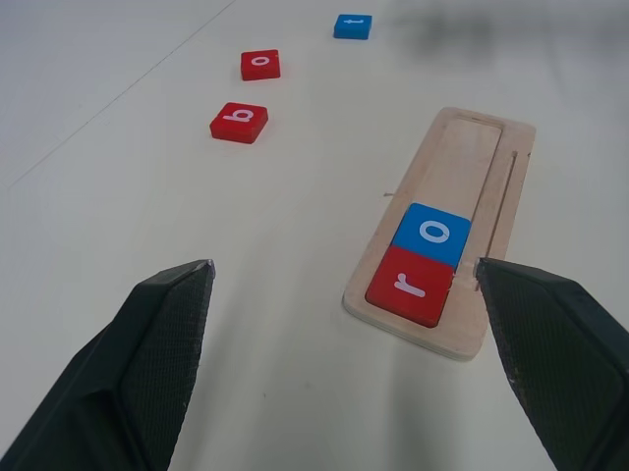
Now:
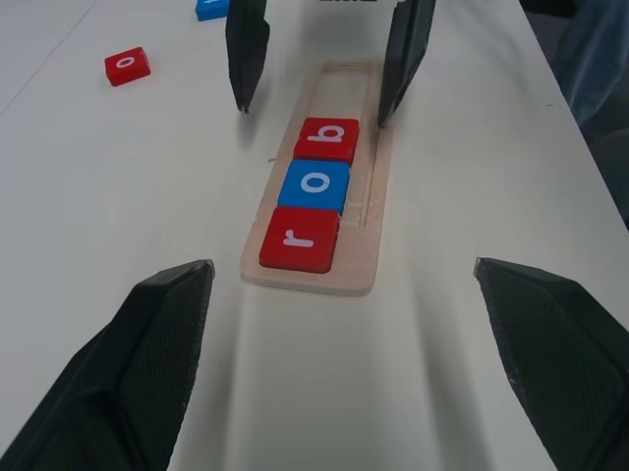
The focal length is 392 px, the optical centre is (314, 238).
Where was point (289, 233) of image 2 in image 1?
[401, 276]
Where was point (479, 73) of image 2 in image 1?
[618, 158]
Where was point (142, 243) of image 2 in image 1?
[250, 245]
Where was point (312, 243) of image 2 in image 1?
[423, 294]
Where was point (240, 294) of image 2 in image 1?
[338, 324]
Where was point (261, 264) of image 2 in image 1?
[367, 300]
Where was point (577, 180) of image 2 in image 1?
out of view
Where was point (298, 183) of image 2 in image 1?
[416, 228]
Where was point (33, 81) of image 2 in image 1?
[173, 62]
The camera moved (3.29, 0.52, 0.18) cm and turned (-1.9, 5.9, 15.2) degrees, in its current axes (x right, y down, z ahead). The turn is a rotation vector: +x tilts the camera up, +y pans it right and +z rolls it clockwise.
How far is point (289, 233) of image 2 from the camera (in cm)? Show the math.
In image 1: (401, 276)
Lens distortion: small
With the camera's turn undone = (401, 276) rotated by (1.9, -5.9, -15.2) degrees = (365, 244)
Parallax in x = 365 - 289 = 76 px
Pixels from centre = 365 - 314 = 51 px
Depth = (focal length · move right - pixels from centre · move ahead) / parallax = (392 · 3.29 - 51 · 0.18) / 76 = (1289.68 - 9.18) / 76 = 1280.5 / 76 = 16.8 cm
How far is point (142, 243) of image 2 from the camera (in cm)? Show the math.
In image 1: (250, 245)
Lens distortion: small
With the camera's turn undone = (250, 245) rotated by (1.9, -5.9, -15.2) degrees = (211, 254)
Parallax in x = 211 - 142 = 69 px
Pixels from centre = 211 - 314 = -103 px
Depth = (focal length · move right - pixels from centre · move ahead) / parallax = (392 · 3.29 - (-103) · 0.18) / 69 = (1289.68 - (-18.54)) / 69 = 1308.22 / 69 = 19.0 cm
